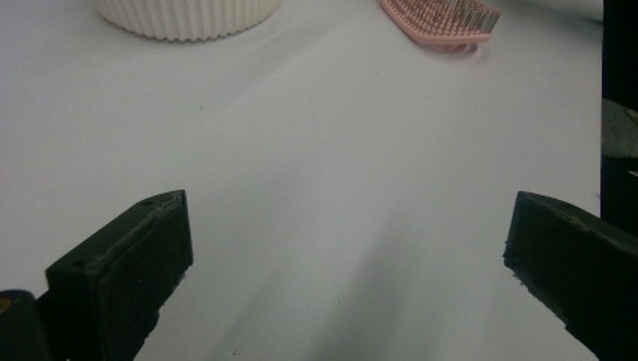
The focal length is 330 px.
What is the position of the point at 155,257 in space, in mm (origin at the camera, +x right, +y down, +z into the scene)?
(-37, 17, 74)

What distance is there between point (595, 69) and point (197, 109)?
1.138 ft

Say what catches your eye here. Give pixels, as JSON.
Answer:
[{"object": "basket", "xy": [187, 15]}]

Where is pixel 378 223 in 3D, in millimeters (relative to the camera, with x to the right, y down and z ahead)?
(29, 21, 163)

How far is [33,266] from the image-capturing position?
127mm

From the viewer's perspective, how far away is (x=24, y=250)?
130mm

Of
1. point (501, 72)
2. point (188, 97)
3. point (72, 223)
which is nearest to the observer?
point (72, 223)

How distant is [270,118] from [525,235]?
0.489 feet

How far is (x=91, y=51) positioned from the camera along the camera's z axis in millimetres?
206

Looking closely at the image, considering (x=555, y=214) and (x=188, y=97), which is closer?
(x=555, y=214)

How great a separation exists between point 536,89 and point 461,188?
14.6 centimetres

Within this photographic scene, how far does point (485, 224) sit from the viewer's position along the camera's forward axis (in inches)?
6.80

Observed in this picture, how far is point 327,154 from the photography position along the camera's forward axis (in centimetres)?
18.6

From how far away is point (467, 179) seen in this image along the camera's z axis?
0.624ft

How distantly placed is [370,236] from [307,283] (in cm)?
3.9

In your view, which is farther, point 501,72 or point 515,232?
point 501,72

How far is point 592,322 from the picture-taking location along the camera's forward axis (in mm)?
68

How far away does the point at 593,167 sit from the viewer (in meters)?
0.21
